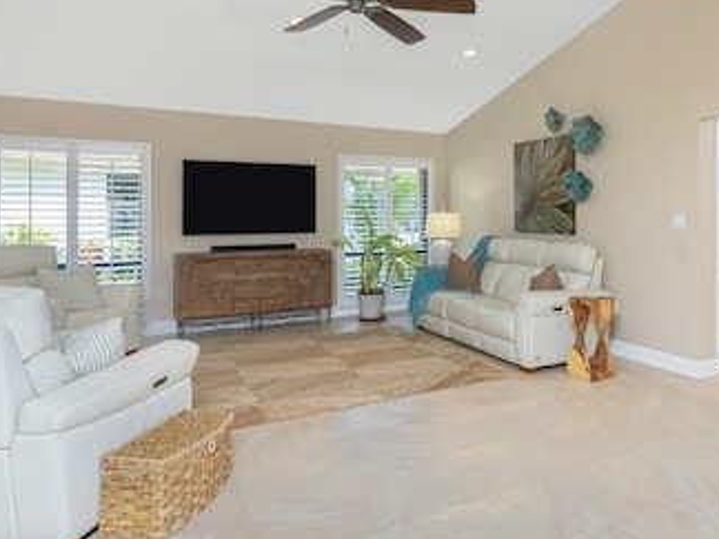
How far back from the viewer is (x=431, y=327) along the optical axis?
6.54 meters

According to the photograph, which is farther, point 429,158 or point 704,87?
point 429,158

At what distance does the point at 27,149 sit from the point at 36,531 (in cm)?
479

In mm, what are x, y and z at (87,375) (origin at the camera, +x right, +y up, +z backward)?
(-1087, -422, -2946)

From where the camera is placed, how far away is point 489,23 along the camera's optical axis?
520cm

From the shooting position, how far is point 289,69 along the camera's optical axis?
6211 mm

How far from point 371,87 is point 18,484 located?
504 centimetres

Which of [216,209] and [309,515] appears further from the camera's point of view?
[216,209]

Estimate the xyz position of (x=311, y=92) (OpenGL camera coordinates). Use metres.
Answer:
(-0.47, 1.91, -6.73)

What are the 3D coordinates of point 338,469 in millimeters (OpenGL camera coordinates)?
(-68, -994, -3360)

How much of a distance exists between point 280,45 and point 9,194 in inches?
114

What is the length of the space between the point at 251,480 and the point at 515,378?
2.31 metres

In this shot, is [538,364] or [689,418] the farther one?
[538,364]

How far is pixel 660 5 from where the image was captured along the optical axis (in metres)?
4.49

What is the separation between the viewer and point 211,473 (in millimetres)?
3102

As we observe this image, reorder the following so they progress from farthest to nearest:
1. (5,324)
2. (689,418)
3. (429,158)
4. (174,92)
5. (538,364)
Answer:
(429,158), (174,92), (538,364), (689,418), (5,324)

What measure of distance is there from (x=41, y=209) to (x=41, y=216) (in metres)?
0.06

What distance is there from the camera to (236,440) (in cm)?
385

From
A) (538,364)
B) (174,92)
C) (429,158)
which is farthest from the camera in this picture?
(429,158)

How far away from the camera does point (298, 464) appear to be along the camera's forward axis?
3.45 meters

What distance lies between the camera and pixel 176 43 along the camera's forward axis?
566cm

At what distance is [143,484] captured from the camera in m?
2.78

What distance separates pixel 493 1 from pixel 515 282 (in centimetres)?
259
